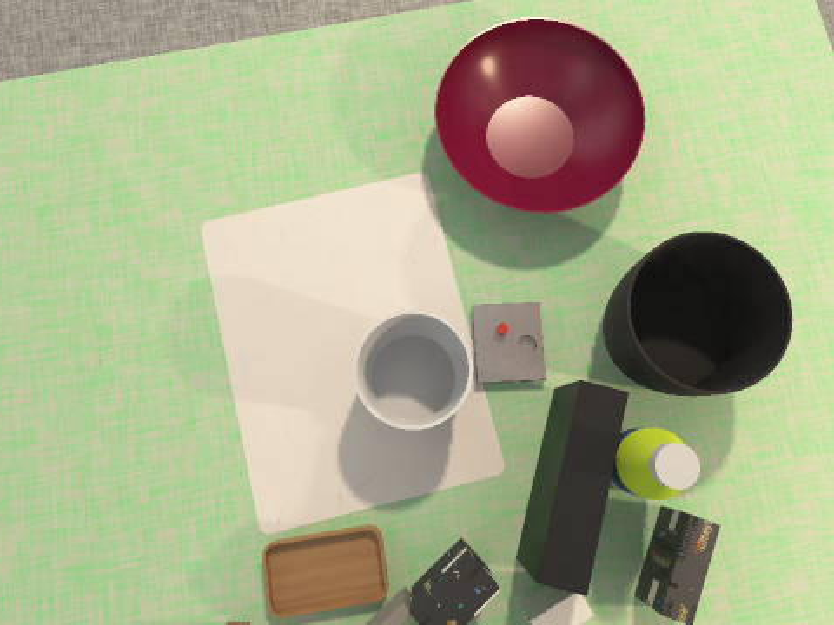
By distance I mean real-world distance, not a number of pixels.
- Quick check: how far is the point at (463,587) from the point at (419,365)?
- 18.6 centimeters
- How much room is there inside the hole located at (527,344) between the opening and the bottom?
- 0.7 centimeters
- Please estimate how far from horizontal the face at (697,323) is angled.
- 0 deg
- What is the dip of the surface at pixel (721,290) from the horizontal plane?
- 80 deg
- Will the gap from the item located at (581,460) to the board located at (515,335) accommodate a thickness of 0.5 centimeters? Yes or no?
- Yes
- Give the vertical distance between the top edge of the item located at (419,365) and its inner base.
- 7.3 centimeters
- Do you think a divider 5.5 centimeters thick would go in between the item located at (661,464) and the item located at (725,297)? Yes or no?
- No
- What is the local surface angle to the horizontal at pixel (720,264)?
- 86 deg
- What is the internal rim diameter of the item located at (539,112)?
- 17.9 centimeters
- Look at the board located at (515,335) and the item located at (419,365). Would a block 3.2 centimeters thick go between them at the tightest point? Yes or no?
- No
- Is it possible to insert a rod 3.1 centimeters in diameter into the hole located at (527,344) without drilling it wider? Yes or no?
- No
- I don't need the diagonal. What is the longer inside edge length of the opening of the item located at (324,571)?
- 9.3 centimeters
